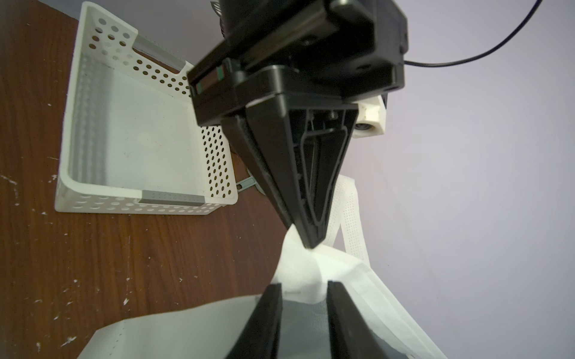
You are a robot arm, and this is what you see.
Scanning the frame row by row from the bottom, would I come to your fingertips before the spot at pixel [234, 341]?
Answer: no
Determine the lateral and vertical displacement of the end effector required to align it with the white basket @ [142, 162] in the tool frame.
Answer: 27.8 centimetres to the left, 4.7 centimetres down
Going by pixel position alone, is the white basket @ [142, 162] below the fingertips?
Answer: no
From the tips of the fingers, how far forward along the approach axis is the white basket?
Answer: around 27.2 centimetres
